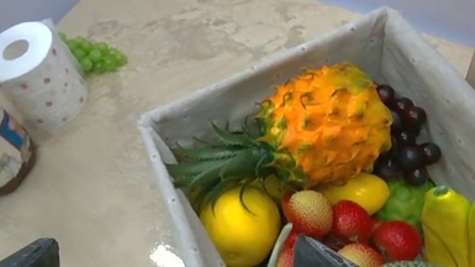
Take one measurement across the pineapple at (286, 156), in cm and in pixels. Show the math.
Actual size ≈ 8.2 cm
Endpoints: (259, 105), (303, 187)
Apparent size = √((303 - 259)² + (187 - 105)²) = 93 px
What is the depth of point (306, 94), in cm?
38.0
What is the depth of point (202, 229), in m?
0.403
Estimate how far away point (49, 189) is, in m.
0.667
